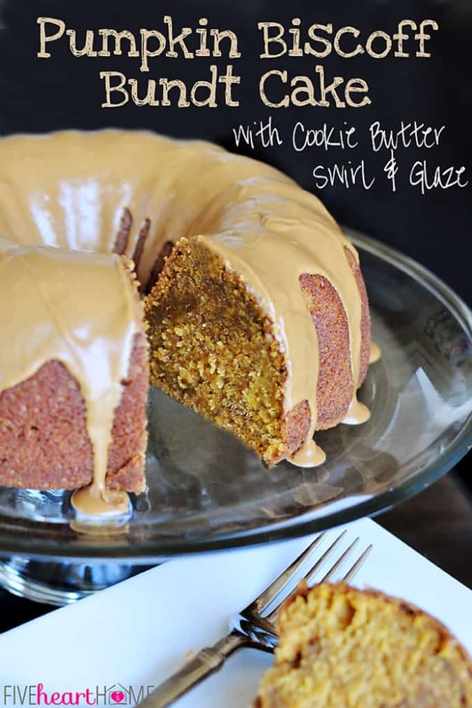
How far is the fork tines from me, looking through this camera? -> roughly 507 millimeters
